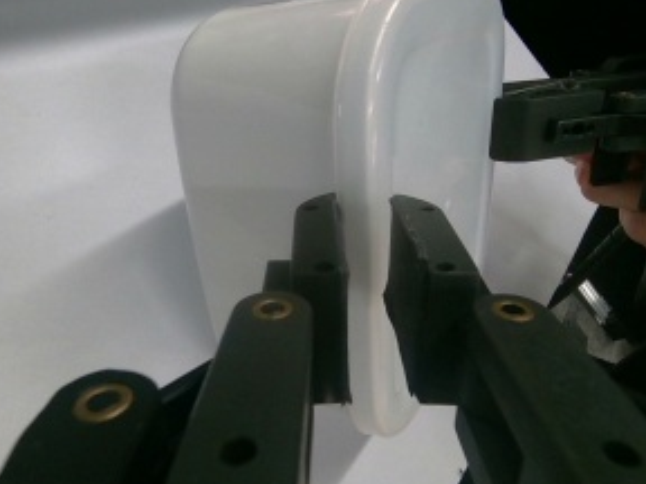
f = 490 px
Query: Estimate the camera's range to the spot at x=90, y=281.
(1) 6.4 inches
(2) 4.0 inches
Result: (1)
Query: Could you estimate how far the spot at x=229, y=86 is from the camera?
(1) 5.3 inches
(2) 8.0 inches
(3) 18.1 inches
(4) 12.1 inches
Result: (1)
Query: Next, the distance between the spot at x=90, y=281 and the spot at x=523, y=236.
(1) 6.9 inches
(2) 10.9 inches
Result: (2)
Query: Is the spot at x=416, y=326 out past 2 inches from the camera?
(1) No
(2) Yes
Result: (2)
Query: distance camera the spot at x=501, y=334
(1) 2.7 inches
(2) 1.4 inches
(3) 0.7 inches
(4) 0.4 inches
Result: (1)
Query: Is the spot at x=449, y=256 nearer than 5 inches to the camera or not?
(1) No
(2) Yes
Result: (2)
